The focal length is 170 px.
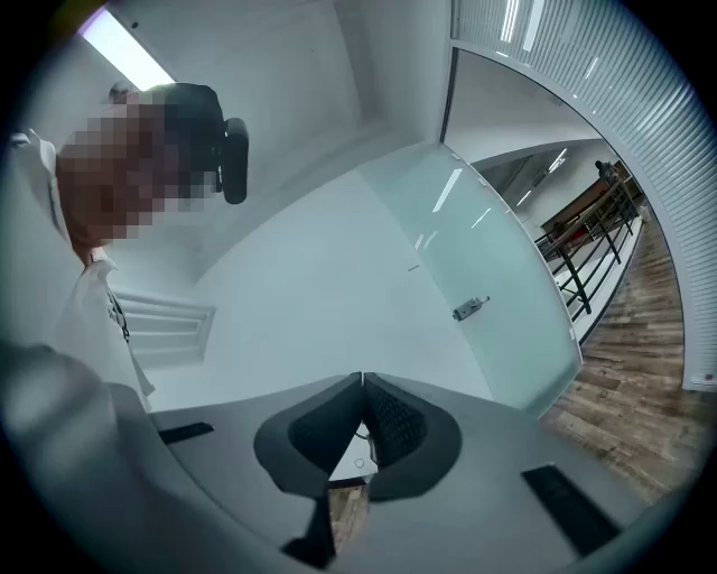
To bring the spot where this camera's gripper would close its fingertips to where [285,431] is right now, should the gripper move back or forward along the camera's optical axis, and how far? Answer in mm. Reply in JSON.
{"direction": "back", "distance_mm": 61}

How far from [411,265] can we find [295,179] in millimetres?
1557

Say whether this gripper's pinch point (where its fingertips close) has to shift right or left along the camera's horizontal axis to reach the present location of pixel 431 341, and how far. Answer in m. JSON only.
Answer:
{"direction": "right", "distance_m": 0.404}

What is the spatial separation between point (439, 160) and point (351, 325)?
4.865 feet

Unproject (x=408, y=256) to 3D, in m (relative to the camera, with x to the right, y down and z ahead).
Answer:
(0.307, -0.210, 1.074)

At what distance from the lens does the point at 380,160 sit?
1190mm

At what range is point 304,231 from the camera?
1.280 meters

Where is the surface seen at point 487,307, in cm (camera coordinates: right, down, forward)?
(75.0, 11.6, 86.5)

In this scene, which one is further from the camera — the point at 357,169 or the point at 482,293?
the point at 357,169

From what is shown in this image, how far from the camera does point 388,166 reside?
116.5 centimetres

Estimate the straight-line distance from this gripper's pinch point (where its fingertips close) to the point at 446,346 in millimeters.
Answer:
942

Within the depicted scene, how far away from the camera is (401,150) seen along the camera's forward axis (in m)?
1.201

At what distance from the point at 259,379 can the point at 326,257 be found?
3.347 feet

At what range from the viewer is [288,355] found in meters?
1.040

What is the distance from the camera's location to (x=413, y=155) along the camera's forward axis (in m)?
1.176

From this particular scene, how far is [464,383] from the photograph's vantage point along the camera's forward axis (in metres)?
0.788

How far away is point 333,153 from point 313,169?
0.316 metres

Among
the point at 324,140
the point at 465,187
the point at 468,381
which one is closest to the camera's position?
the point at 468,381

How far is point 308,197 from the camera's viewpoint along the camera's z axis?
4.502 feet

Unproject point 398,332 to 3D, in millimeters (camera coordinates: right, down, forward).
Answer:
(213, 257, 953)

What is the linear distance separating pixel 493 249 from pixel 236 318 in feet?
6.455

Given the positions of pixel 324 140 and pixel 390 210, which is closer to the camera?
pixel 390 210

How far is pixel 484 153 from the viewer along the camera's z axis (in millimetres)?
1331

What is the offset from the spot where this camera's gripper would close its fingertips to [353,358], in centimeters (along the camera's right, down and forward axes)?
(-4.1, 36.4, 85.6)

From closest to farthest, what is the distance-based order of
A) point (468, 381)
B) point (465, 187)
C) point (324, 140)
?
point (468, 381) → point (465, 187) → point (324, 140)

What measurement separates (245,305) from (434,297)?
4.538 ft

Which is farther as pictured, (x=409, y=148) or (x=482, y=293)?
(x=409, y=148)
